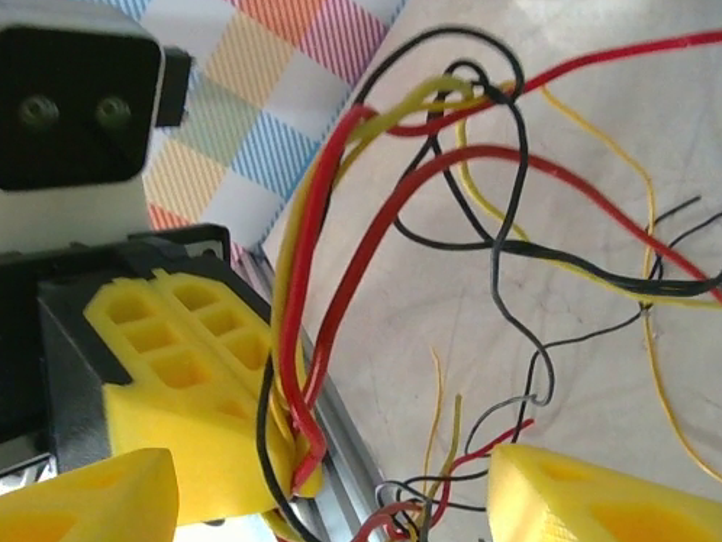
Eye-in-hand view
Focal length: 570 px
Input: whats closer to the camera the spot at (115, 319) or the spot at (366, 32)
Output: spot at (115, 319)
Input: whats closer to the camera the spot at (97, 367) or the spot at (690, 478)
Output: spot at (97, 367)
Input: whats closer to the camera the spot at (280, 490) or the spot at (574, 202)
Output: spot at (280, 490)
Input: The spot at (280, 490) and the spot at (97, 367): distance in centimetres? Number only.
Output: 4.4
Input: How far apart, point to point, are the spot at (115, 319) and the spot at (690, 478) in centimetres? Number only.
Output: 22.1
